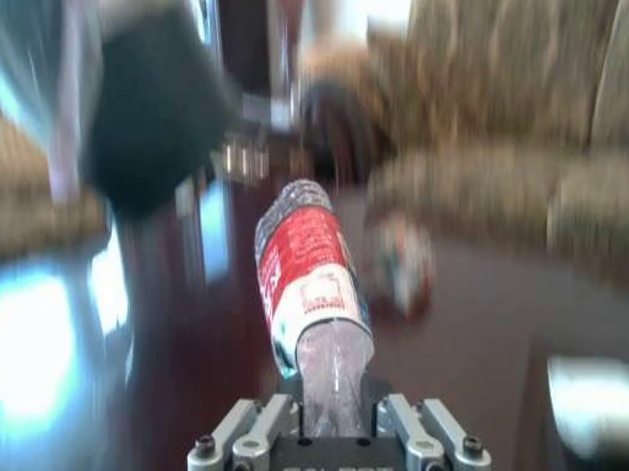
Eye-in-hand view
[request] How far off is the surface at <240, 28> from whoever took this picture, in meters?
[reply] Around 2.44 meters.
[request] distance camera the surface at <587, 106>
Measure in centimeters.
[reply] Depth: 135 centimeters.
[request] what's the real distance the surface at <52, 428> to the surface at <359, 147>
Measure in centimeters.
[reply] Just about 112 centimeters.
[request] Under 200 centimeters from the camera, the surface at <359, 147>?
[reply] Yes
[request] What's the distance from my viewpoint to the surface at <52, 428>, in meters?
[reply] The surface at <52, 428> sits about 0.36 meters away.
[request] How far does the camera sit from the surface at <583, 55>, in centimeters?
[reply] The depth is 136 centimeters.
